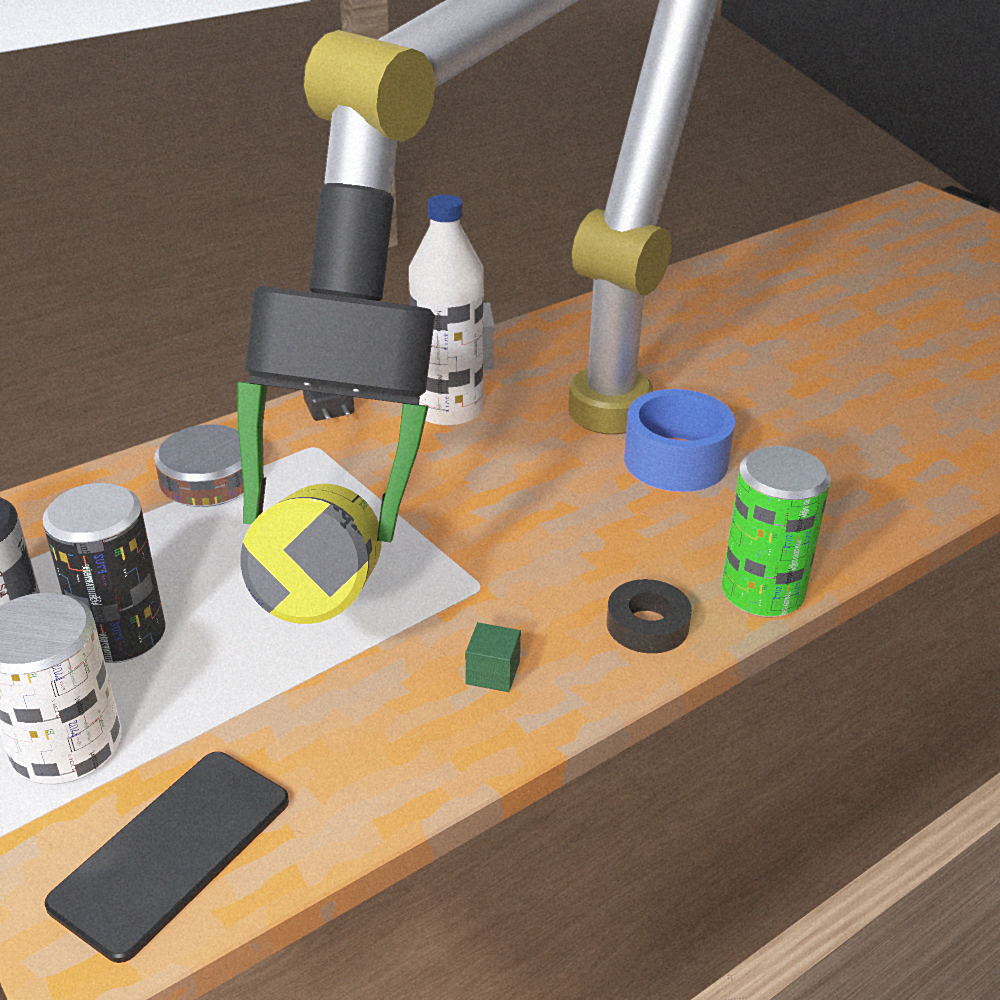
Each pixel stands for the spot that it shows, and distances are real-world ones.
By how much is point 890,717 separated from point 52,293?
2367 mm

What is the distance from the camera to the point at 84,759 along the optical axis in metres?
0.796

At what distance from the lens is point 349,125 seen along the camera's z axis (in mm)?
811

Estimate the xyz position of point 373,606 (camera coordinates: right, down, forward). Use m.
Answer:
(-0.099, 0.083, 0.948)

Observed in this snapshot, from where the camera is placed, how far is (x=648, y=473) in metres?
1.077

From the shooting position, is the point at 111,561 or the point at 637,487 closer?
the point at 111,561

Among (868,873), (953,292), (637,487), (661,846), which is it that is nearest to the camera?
(868,873)

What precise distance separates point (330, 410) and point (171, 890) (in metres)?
0.535

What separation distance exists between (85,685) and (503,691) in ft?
0.942

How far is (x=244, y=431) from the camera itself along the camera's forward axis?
2.772ft

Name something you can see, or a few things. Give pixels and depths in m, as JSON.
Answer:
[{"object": "can", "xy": [54, 690], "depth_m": 0.753}]

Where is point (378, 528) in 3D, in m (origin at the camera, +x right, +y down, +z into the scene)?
(-0.086, 0.020, 0.854)

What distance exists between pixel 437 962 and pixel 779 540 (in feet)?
3.324

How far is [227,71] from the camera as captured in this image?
4.706m

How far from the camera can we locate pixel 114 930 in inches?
27.89

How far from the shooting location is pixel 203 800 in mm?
785

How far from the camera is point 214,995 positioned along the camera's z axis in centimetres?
161.3

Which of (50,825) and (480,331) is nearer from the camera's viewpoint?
(50,825)
